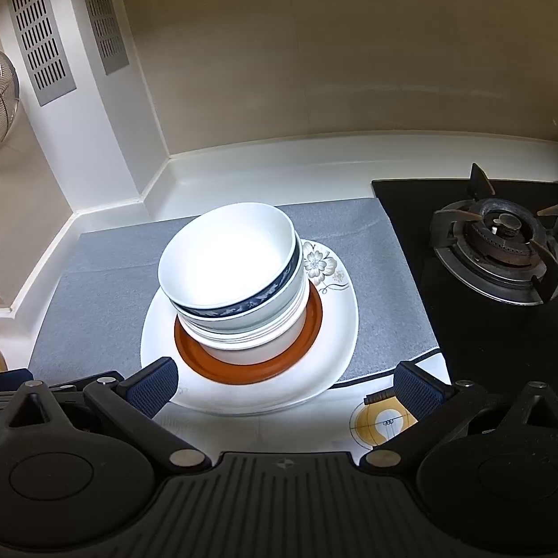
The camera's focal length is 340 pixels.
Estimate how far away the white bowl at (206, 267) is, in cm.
26.2
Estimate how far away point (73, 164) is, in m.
0.442
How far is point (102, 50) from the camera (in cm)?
34.8
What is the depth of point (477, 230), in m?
0.361
